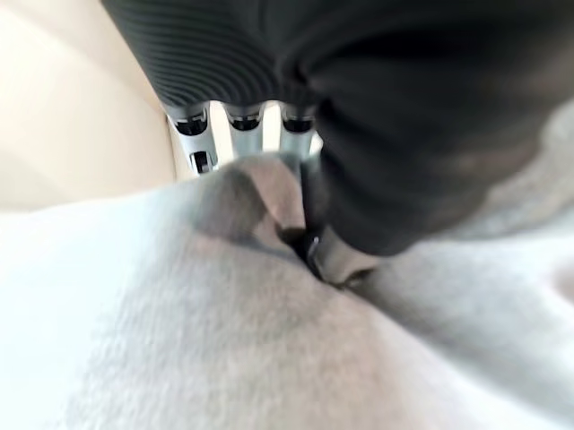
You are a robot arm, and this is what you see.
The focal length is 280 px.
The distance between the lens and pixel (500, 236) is 4 inches.
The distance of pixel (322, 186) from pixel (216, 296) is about 2 inches.
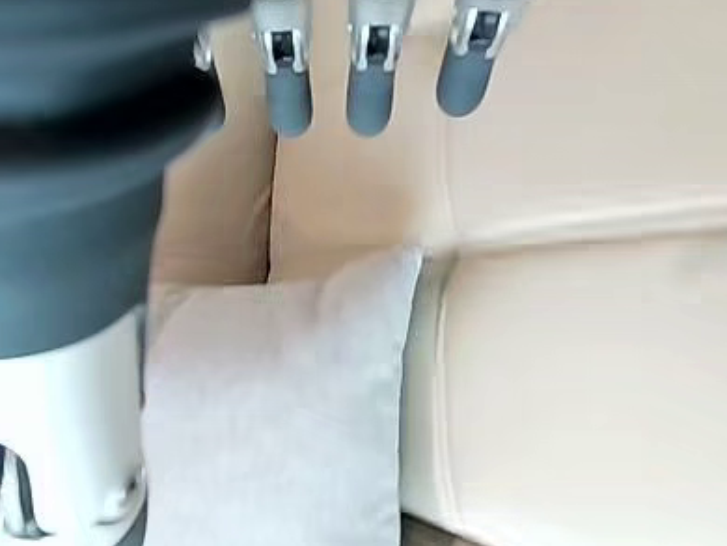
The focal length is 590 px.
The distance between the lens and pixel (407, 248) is 18 inches.
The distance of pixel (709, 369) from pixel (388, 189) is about 10 inches.
